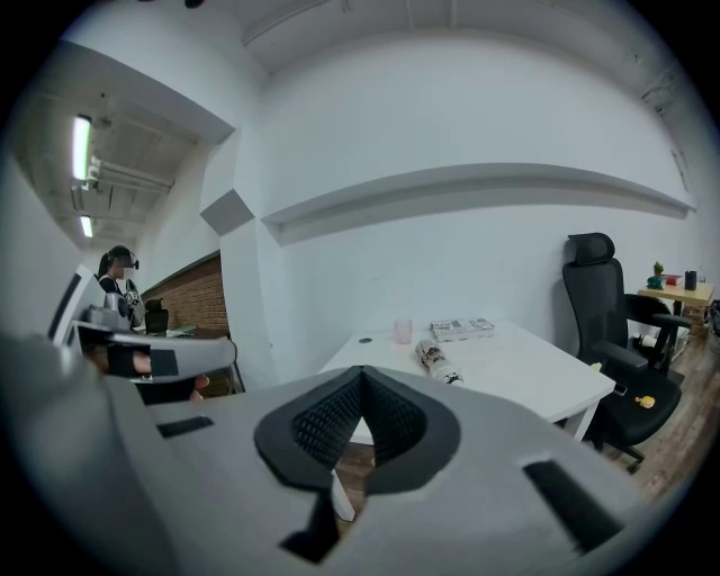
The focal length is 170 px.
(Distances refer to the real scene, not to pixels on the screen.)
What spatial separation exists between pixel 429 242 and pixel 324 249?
56.4 centimetres

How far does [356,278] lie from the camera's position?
900mm

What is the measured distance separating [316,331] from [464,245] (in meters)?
0.936

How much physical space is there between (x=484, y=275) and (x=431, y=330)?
0.377 m

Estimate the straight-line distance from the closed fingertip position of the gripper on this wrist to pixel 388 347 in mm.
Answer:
621

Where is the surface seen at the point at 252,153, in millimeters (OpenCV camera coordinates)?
(-679, -823, 796)

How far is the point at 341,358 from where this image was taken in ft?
2.067

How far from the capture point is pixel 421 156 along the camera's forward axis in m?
0.619

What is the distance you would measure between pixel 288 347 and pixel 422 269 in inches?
35.79

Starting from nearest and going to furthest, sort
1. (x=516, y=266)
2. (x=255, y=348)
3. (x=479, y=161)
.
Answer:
(x=479, y=161) < (x=516, y=266) < (x=255, y=348)

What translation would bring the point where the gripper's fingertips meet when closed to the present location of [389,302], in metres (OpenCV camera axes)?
(0.155, 0.036, 0.751)

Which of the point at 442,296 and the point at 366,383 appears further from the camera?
the point at 442,296

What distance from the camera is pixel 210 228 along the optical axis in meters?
1.090

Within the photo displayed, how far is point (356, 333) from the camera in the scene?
3.018ft

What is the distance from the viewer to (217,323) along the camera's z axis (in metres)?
1.337

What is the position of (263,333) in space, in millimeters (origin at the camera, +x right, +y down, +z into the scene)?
(-554, 279, 871)

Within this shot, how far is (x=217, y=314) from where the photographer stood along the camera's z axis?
1324 mm

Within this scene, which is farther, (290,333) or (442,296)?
(290,333)

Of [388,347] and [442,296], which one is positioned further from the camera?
[442,296]

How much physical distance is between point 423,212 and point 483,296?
51.2 centimetres

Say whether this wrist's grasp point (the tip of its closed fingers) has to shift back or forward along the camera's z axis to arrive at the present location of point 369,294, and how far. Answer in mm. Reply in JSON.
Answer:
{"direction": "forward", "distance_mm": 779}

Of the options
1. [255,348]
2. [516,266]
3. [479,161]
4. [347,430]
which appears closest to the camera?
[347,430]

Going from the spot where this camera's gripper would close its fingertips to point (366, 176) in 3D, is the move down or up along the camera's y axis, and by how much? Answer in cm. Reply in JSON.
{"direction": "up", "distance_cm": 54.6}

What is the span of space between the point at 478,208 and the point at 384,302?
0.679 meters

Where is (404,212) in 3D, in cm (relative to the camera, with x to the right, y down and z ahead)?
(22.0, -36.8, 80.7)

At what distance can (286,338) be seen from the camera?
38.54 inches

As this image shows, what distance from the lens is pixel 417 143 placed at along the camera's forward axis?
0.617 metres
